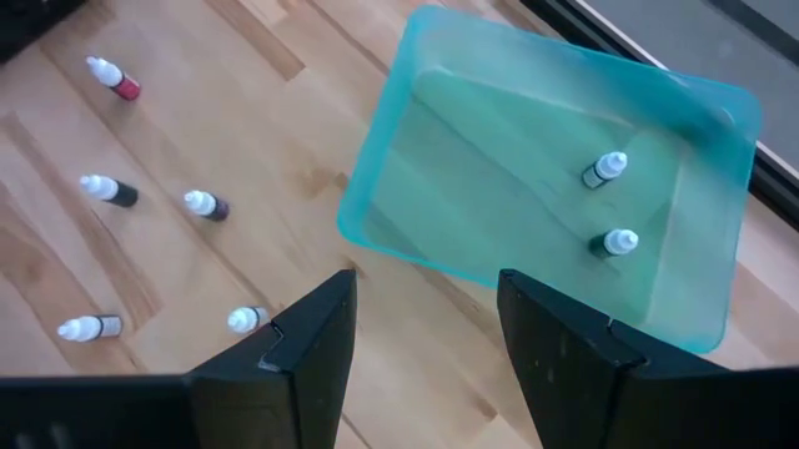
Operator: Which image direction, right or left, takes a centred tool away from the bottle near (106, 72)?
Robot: right
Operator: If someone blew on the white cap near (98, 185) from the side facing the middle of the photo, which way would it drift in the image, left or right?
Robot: left
